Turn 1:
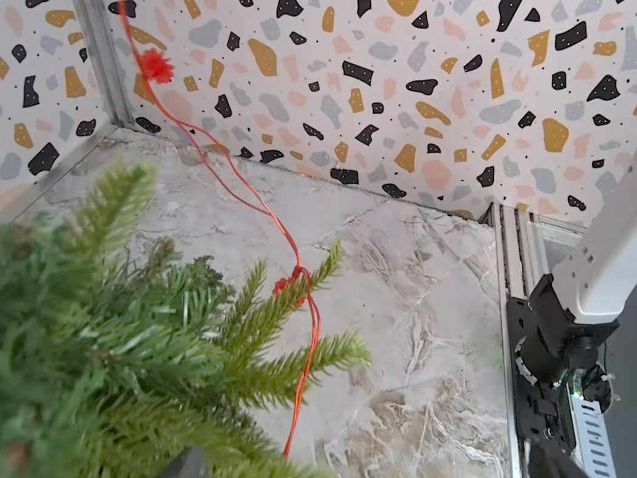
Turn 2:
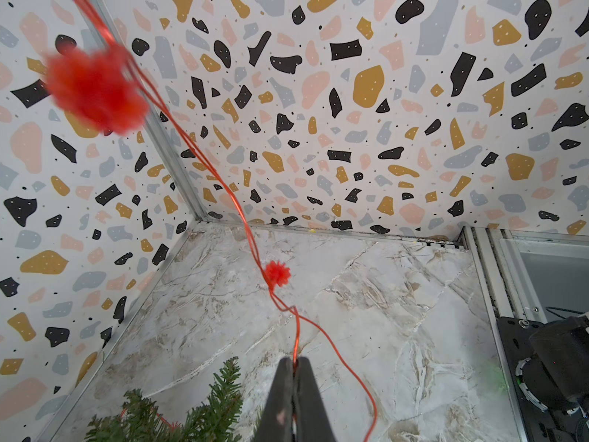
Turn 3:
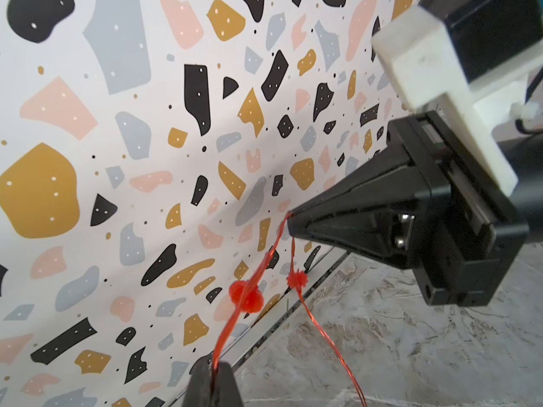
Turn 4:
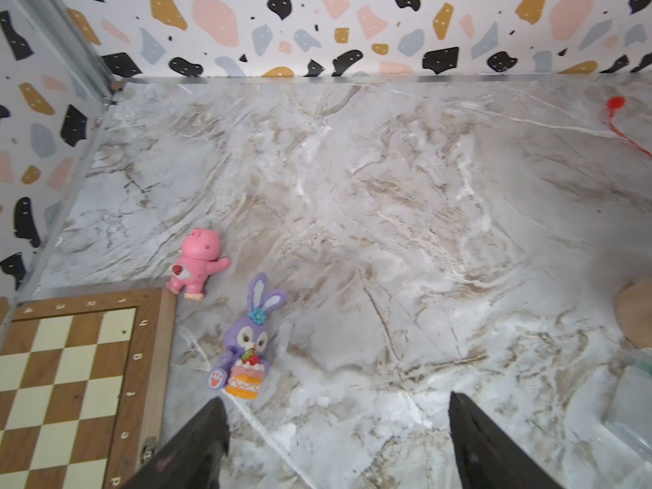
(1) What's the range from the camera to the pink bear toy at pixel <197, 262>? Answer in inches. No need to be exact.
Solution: That's 11 in.
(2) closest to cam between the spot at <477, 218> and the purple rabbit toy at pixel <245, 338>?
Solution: It's the purple rabbit toy at pixel <245, 338>.
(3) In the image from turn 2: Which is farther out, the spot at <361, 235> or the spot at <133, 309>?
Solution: It's the spot at <361, 235>.
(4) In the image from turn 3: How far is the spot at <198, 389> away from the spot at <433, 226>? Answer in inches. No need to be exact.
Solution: Straight line: 6 in.
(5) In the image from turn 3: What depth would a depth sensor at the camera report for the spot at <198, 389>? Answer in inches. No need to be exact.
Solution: It's roughly 3 in from the lens.
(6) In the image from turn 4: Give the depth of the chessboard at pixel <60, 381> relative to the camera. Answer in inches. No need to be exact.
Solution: The camera is 9 in from the chessboard at pixel <60, 381>.
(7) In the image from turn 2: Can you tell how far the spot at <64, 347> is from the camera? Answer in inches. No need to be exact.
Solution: Estimated at 18 in.
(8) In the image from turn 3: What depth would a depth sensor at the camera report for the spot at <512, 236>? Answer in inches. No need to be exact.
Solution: Looks like 6 in.
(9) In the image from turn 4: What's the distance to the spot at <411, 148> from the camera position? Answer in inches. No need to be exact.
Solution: Around 14 in.
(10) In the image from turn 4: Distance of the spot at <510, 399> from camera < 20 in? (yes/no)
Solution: yes
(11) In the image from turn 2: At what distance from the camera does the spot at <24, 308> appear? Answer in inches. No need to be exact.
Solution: It's about 16 in away.
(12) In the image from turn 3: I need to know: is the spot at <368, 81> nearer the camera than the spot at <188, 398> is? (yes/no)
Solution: no
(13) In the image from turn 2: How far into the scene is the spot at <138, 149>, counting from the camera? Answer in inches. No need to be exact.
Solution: Close to 23 in.
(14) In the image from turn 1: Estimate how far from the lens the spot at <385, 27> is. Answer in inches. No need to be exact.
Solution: Its depth is about 24 in.
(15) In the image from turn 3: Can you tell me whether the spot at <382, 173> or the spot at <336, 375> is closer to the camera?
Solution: The spot at <382, 173> is closest.
